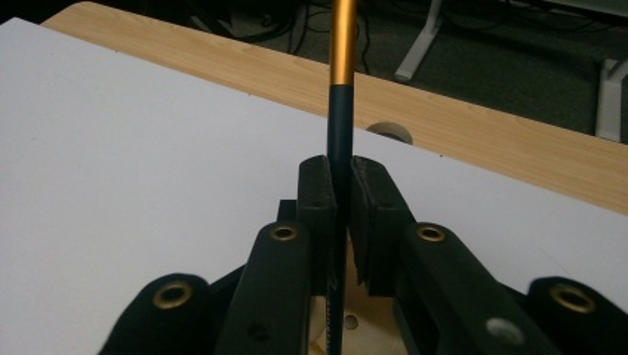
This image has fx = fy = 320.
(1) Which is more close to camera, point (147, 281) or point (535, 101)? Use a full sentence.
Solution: Checking point (147, 281) against point (535, 101), the one with less depth is point (147, 281).
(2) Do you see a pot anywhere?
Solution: No.
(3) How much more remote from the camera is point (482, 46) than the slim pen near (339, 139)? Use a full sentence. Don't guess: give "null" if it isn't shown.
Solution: Along the optical axis, point (482, 46) lies beyond the slim pen near (339, 139) by 144.8 cm.
